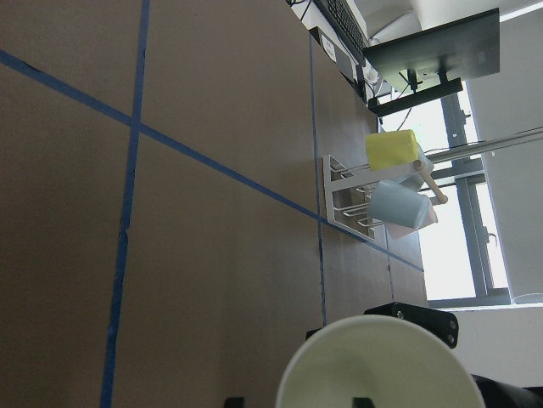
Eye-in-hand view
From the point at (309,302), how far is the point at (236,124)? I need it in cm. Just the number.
28.7
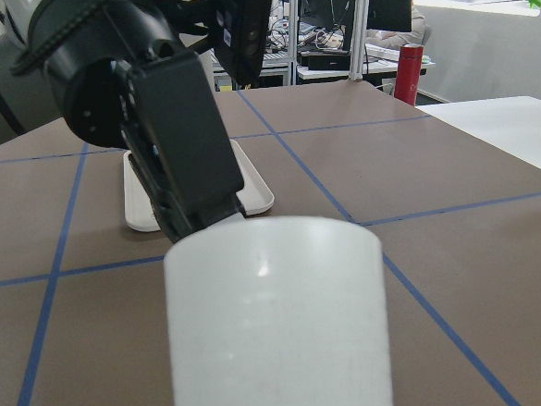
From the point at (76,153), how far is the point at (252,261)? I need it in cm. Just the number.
84.0
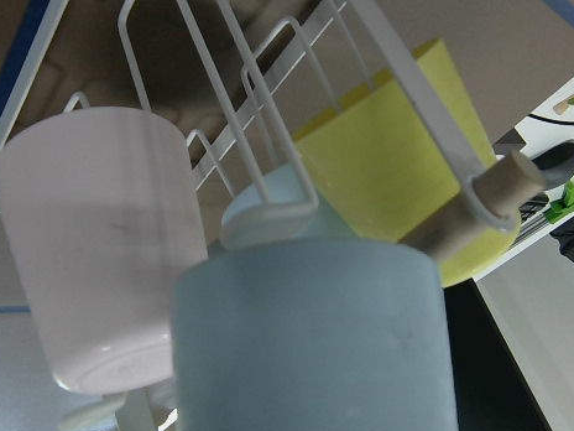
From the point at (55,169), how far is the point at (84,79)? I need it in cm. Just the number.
11.5
